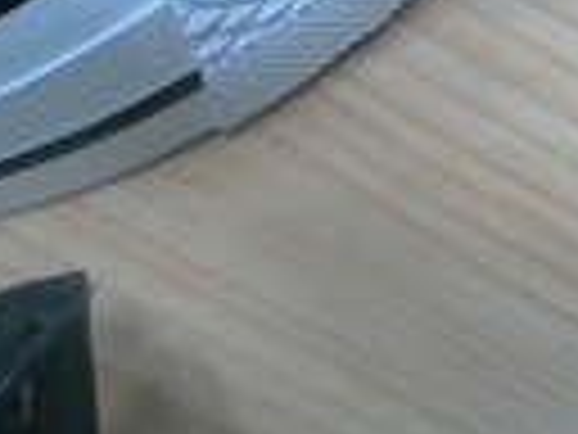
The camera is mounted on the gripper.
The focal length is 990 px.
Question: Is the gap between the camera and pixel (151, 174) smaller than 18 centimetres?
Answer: Yes

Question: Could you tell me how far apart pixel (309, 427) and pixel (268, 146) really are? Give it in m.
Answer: Looks like 0.038 metres.

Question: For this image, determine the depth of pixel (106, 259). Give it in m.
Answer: Somewhere near 0.119 metres.

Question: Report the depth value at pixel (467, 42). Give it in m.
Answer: 0.134 metres or so.

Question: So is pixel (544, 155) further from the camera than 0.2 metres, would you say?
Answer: No

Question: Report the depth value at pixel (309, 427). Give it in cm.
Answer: The camera is 10.6 centimetres from pixel (309, 427).

